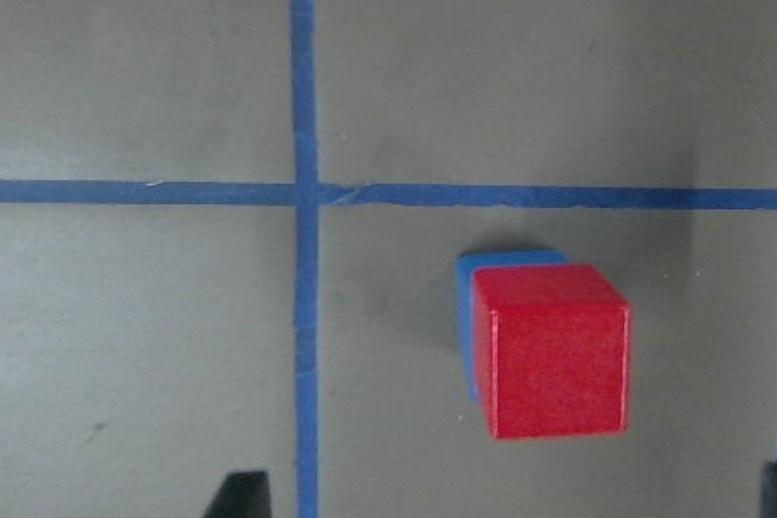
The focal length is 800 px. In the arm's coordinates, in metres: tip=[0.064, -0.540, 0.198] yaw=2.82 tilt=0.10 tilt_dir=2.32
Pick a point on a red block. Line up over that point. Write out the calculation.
Red block: pixel (554, 324)
Where the gripper would land: (438, 259)
Error right in the picture ~ 0.032 m
Error up in the picture ~ -0.002 m
Picture right, in the arm's axes = (cos(yaw), sin(yaw)) = (cos(2.82), sin(2.82)) = (-0.949, 0.316)
Picture up, in the arm's axes = (-sin(yaw), cos(yaw)) = (-0.316, -0.949)
Move = error right * picture right + error up * picture up = 0.032 * (-0.949, 0.316) + (-0.002) * (-0.316, -0.949) = (-0.030, 0.012) m
Target = tip + move = (0.064, -0.540) + (-0.030, 0.012) = (0.034, -0.528) m
Distance to move = sqrt((-0.030)**2 + 0.012**2) = 0.032 m
Lined up already (within 0.02 m)? 0.032 >= 0.02, so no
